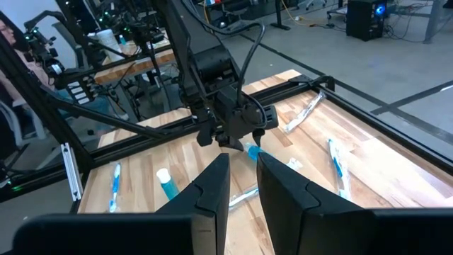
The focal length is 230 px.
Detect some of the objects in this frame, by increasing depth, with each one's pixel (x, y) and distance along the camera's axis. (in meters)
wooden table: [384, 173]; 0.438 m
clear plastic wrapper: [337, 151]; 0.502 m
clear plastic wrapper: [113, 207]; 0.517 m
clear plastic wrapper: [301, 116]; 0.634 m
wooden table: [112, 74]; 1.514 m
white paper roll: [106, 37]; 1.634 m
black computer tower: [365, 18]; 3.006 m

